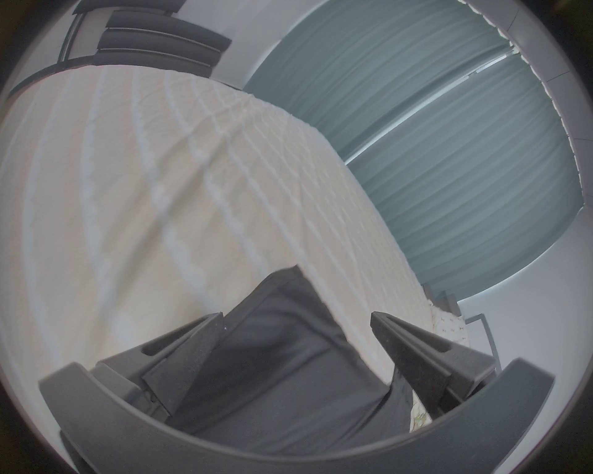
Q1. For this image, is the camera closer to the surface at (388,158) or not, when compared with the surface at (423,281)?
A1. yes

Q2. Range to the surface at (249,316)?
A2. 5.8 inches

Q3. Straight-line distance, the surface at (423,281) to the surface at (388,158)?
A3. 48.3 inches

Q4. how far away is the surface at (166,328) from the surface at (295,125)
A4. 31.7 inches

